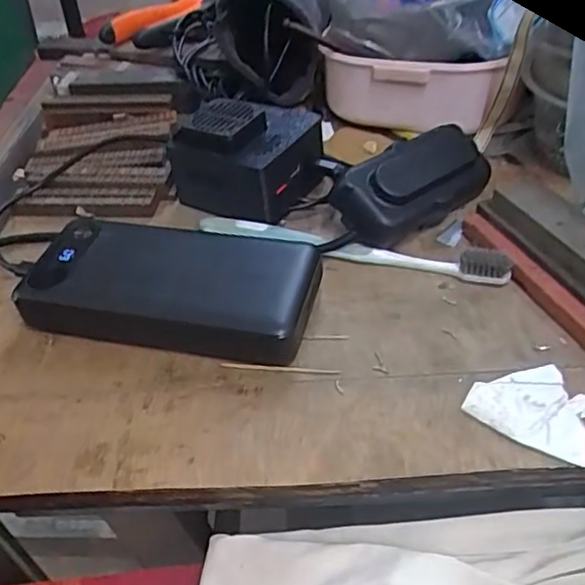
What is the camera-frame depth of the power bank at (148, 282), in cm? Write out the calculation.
Opposite edges: (25, 274), (312, 310)
True span across the view ~ 15.7 cm
Span in the image = sqrt((312 - 25)**2 + (310 - 274)**2) = 289 px
Focal length ~ 620 px
Depth = focal length * true span / span in the image = 620 * 15.7 / 289 = 33.7 cm
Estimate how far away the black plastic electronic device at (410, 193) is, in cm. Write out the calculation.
Opposite edges: (343, 224), (477, 148)
True span across the view ~ 9.3 cm
Span in the image = sqrt((477 - 343)**2 + (224 - 148)**2) = 154 px
Depth = focal length * true span / span in the image = 620 * 9.3 / 154 = 37.4 cm
